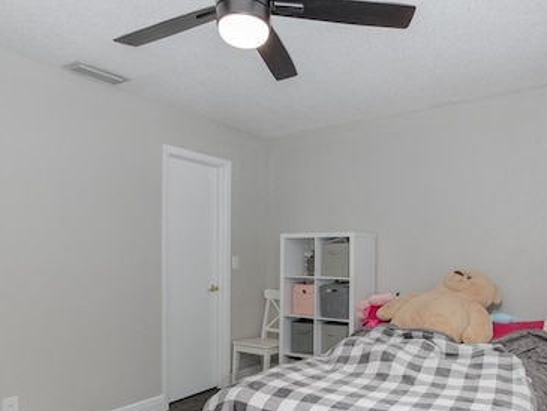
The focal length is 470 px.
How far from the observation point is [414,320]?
2.92 m

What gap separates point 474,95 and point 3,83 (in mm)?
3012

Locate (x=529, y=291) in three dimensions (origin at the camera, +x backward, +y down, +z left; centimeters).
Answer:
(-307, 60, -181)

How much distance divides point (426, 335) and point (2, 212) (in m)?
2.58

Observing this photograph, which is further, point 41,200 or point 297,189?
point 297,189

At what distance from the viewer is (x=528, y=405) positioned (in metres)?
1.73

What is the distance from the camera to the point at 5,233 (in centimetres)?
297

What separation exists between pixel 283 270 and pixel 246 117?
1.33 m

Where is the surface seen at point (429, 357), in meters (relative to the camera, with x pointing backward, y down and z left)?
(-2.37, 0.81, -0.83)

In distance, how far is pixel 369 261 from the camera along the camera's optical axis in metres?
3.81

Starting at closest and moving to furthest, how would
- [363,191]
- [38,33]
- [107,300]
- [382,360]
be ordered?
[382,360]
[38,33]
[107,300]
[363,191]

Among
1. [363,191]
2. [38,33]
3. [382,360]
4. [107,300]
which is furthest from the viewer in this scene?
[363,191]

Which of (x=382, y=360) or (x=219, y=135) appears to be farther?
(x=219, y=135)

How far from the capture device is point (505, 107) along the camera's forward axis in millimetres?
3315

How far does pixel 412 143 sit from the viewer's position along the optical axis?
378 centimetres

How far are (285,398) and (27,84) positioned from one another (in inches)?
95.6

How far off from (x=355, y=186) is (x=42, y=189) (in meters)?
2.34

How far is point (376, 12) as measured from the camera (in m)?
1.77

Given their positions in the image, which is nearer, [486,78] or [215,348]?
[486,78]

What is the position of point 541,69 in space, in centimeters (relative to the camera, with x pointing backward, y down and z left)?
(-285, -86, -170)

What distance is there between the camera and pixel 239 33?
180 cm

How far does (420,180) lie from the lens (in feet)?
12.2

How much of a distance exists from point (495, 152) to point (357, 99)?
3.61 feet
